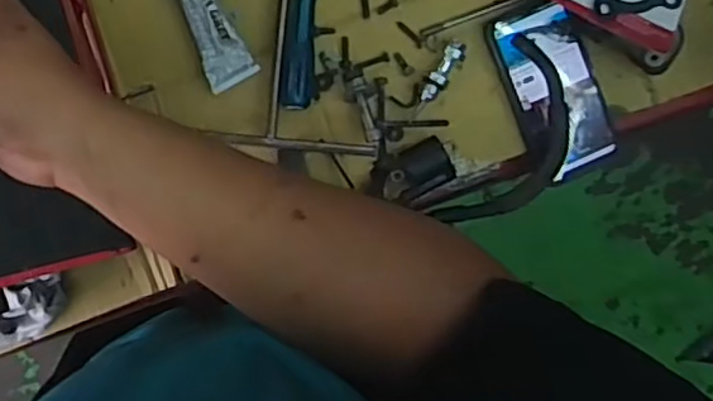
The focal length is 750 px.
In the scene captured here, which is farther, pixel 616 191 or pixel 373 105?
pixel 616 191

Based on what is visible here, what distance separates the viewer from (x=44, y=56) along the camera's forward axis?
1.142 ft

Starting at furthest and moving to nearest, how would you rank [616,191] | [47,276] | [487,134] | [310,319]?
[616,191] > [487,134] > [47,276] > [310,319]

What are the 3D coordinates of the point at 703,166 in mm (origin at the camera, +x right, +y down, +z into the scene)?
(656, -69, 1496)

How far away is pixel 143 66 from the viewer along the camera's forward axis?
2.106ft

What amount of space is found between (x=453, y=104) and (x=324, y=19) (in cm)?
14.3

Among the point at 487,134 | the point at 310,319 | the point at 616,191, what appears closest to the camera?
the point at 310,319

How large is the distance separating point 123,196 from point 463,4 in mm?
409

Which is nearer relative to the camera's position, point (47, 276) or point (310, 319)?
point (310, 319)

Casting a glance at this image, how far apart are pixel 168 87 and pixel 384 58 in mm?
196

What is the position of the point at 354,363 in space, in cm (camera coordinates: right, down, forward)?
(-0.2, 8.5, 40.6)

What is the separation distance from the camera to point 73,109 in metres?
0.35

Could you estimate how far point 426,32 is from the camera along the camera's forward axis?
0.68 meters

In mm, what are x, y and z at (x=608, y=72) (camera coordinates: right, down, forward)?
(231, -119, 709)

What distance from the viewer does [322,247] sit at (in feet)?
1.27

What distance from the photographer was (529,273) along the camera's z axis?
4.834ft

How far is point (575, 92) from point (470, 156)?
0.11m

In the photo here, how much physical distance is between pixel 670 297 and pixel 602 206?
241 mm

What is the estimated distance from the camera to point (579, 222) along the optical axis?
1.49 m

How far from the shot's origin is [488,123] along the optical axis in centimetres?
70.4

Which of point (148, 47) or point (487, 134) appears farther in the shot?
point (487, 134)

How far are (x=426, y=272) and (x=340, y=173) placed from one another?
0.31m

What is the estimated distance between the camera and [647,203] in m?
1.51
